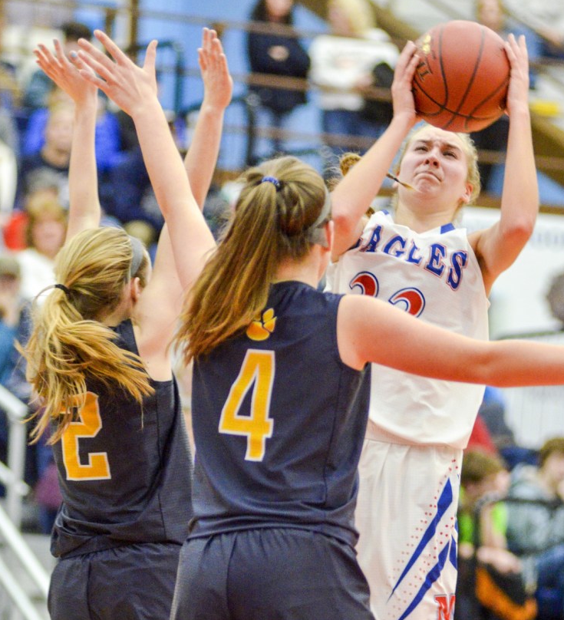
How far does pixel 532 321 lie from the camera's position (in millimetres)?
22139

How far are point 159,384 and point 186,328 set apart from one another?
1.08m

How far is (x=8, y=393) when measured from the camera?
44.9ft

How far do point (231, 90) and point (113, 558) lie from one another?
64.3 inches

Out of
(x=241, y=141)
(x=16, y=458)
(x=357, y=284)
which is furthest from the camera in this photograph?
(x=241, y=141)

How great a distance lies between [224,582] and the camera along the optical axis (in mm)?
5019

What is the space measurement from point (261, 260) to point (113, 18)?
15706 millimetres

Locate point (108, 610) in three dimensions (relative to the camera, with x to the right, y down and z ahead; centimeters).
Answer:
(-51, 89, 632)

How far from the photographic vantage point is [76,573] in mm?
6429

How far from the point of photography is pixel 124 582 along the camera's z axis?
632 centimetres

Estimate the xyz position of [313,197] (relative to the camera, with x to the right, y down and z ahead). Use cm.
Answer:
(8, -28, 534)

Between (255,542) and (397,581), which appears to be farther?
(397,581)

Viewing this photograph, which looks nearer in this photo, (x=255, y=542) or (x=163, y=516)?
(x=255, y=542)

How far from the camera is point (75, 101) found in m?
7.63

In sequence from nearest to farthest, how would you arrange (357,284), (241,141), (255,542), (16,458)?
(255,542), (357,284), (16,458), (241,141)

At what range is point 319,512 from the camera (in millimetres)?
5066

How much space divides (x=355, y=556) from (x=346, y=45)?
17.3m

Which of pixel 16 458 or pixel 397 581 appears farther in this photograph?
pixel 16 458

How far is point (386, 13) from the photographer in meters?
26.7

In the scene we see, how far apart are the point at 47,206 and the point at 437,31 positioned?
820cm

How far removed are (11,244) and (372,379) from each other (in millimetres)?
9901

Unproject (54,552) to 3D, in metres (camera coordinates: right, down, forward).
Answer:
(-0.70, 0.75, 6.65)

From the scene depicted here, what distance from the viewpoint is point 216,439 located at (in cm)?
523
